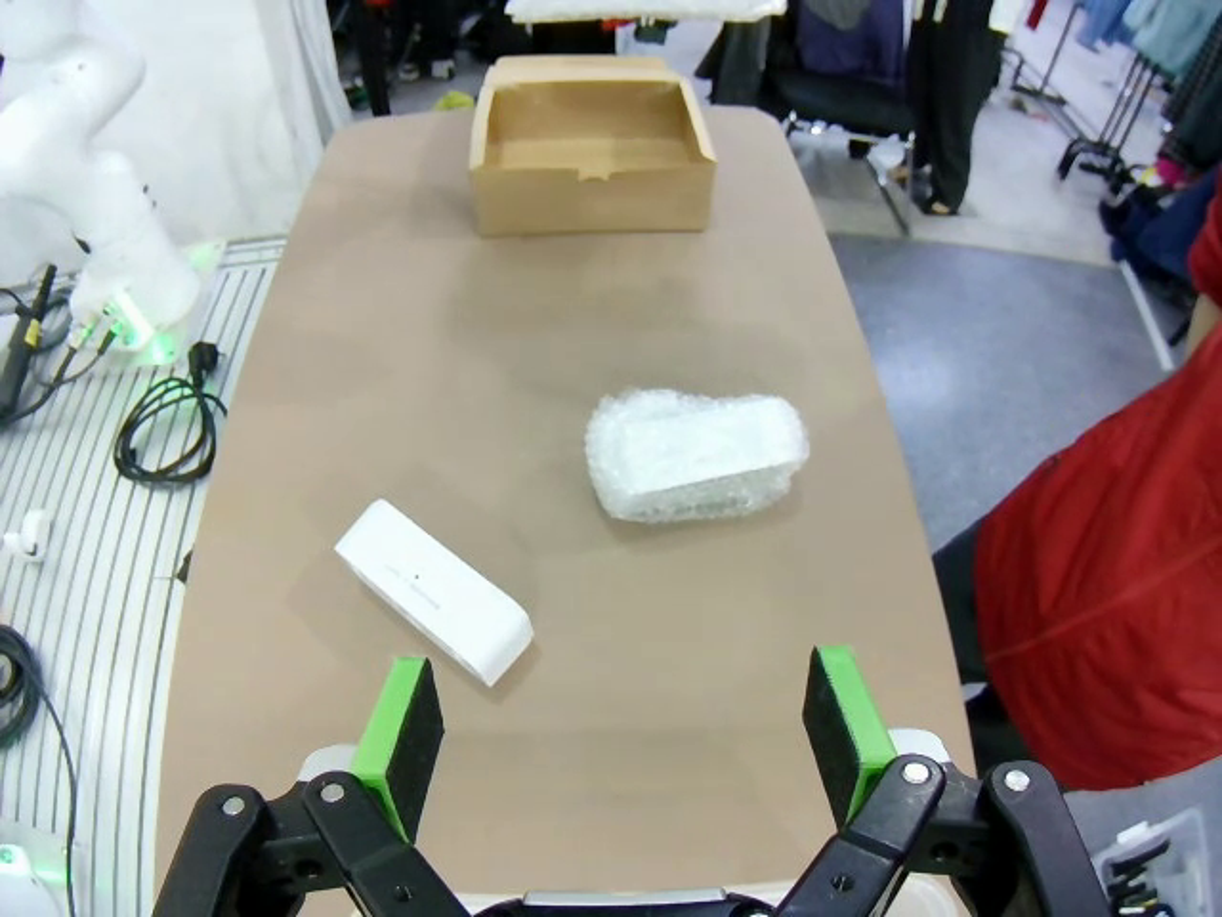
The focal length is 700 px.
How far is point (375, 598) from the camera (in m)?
0.487
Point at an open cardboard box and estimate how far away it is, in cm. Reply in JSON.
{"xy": [590, 146], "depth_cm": 78.5}
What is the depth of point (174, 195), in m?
1.606
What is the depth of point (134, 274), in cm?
70.1
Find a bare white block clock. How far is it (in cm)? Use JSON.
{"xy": [434, 591], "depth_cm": 41.7}
